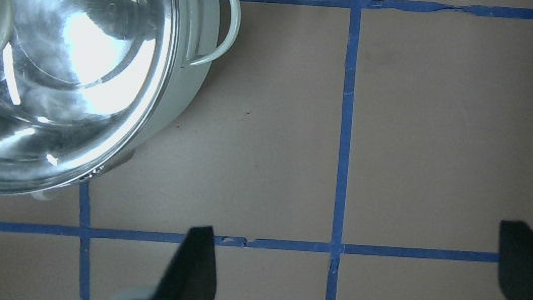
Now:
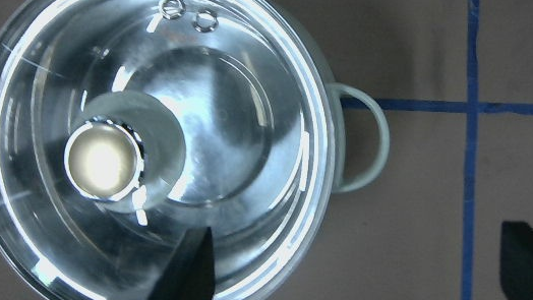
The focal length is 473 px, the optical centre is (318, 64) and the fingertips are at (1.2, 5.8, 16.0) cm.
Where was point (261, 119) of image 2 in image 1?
out of view
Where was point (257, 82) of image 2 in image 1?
out of view
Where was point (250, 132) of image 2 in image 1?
[120, 7]
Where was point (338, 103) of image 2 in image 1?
out of view
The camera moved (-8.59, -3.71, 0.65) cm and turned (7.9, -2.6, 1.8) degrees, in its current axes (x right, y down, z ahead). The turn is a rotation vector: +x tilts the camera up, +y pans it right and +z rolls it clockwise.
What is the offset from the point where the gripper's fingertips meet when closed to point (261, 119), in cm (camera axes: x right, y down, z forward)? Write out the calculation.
In image 1: out of view, so can't triangulate
Depth ≈ 40.1 cm
Right of the camera = (x - centre x) * depth / focal length = (261 - 318) * 40.1 / 473 = -4.8 cm
Down from the camera = (y - centre y) * depth / focal length = (119 - 64) * 40.1 / 473 = 4.7 cm
Offset = (right, down, depth) - fingertips = (-4.8, 4.7, 40.1) - (1.2, 5.8, 16.0) = (-6.0, -1.1, 24.1) cm
Would the fingertips close on that exact spot? no
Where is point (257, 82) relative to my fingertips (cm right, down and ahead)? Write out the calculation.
In image 1: out of view, so can't triangulate
Depth ≈ 39.9 cm
Right of the camera = (x - centre x) * depth / focal length = (257 - 318) * 39.9 / 473 = -5.1 cm
Down from the camera = (y - centre y) * depth / focal length = (82 - 64) * 39.9 / 473 = 1.5 cm
Offset = (right, down, depth) - fingertips = (-5.1, 1.5, 39.9) - (1.2, 5.8, 16.0) = (-6.3, -4.3, 23.9) cm
Would the fingertips close on that exact spot? no
